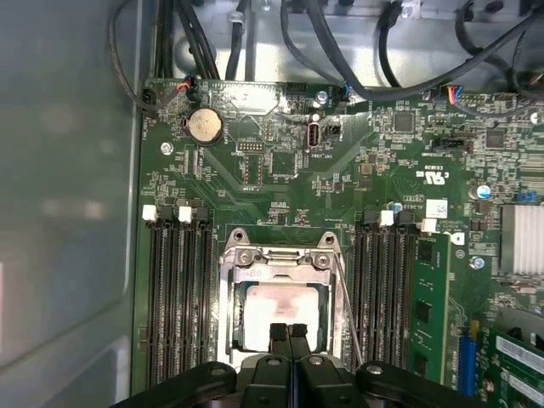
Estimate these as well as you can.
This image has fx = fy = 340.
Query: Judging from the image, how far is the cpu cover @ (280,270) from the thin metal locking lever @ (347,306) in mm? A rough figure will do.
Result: approximately 47 millimeters
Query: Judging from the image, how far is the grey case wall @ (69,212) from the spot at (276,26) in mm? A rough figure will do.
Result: approximately 173 millimeters
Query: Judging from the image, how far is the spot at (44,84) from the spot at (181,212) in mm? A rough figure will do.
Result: approximately 90 millimeters
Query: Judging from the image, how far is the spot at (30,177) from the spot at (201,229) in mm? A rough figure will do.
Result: approximately 101 millimeters
